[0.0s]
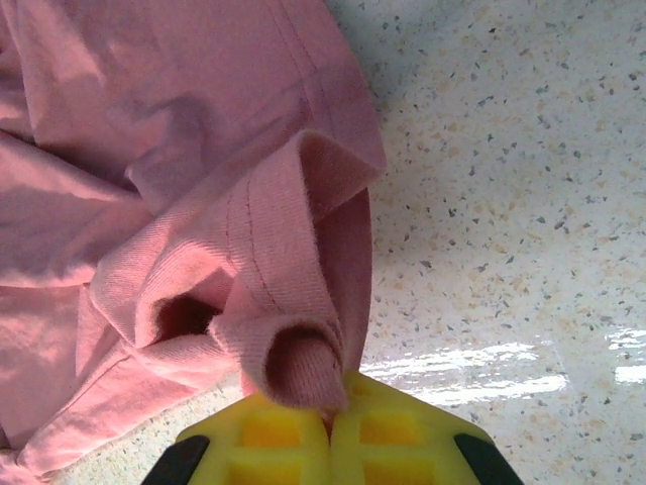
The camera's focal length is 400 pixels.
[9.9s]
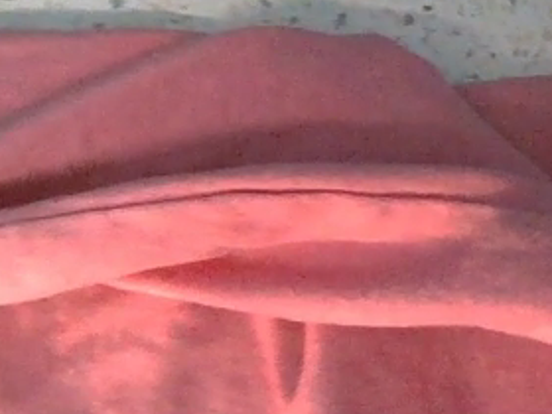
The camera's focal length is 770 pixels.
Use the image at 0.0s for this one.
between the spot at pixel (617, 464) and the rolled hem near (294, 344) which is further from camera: spot at pixel (617, 464)
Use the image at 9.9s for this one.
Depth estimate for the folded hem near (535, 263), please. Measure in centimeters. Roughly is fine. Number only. 16
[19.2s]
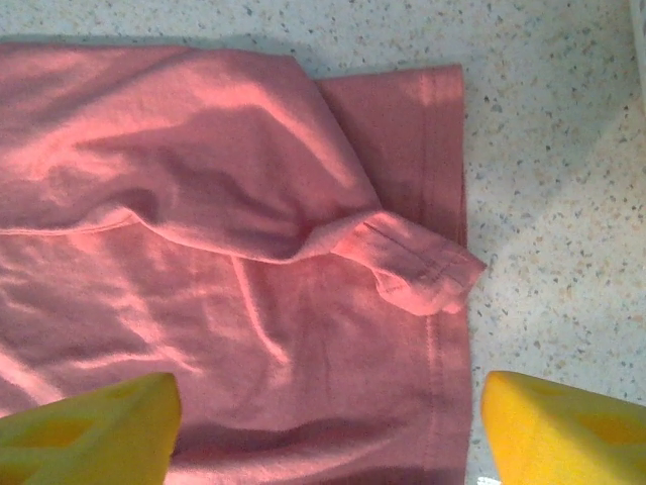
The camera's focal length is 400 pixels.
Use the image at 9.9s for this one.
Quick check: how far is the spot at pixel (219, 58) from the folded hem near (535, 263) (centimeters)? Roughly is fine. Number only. 10
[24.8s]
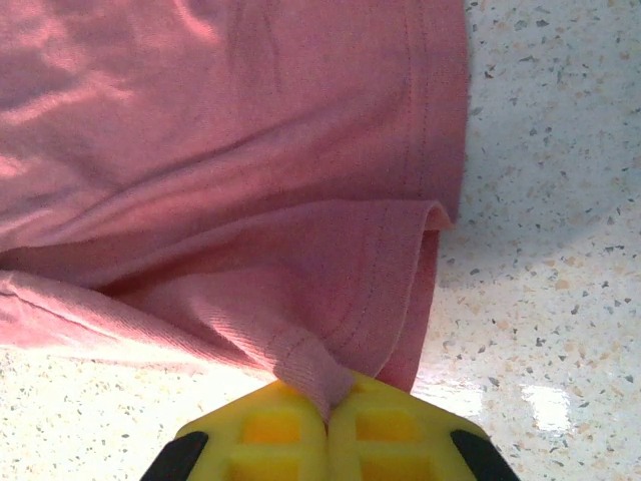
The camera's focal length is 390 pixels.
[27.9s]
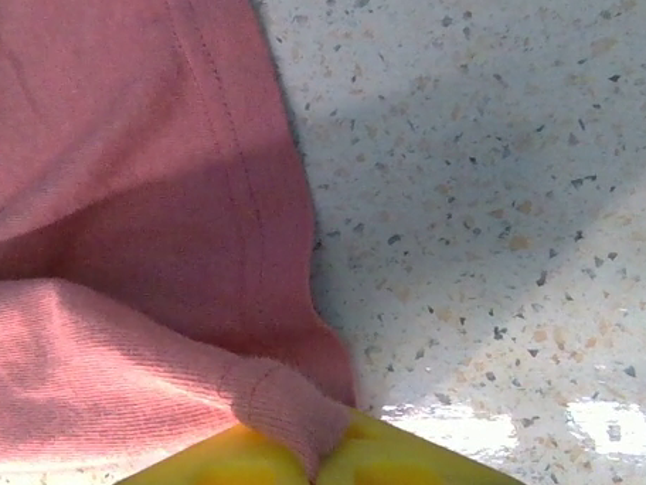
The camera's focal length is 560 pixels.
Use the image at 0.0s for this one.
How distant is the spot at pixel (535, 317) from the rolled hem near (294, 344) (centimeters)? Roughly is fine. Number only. 11
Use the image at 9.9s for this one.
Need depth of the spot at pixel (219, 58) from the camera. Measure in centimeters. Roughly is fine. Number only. 21
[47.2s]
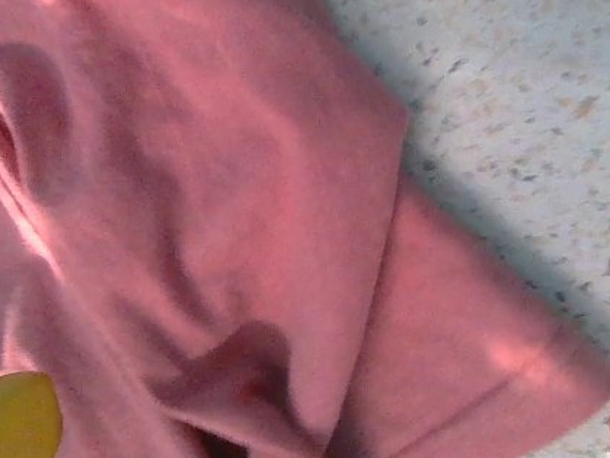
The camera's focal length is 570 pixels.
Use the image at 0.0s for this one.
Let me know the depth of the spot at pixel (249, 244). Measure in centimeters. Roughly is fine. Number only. 9
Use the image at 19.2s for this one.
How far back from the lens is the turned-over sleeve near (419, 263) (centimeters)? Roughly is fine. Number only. 18
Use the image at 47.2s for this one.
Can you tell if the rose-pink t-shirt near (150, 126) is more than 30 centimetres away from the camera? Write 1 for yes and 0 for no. 0
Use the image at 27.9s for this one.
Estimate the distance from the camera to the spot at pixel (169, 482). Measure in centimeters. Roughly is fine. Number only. 7
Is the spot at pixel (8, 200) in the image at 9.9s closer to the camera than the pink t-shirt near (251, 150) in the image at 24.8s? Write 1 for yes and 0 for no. 0
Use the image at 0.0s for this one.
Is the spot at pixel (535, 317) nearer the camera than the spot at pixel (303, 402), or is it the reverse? spot at pixel (303, 402)
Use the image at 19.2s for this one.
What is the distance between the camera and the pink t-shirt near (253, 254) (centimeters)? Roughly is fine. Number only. 20
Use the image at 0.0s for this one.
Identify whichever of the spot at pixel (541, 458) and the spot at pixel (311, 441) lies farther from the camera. spot at pixel (541, 458)
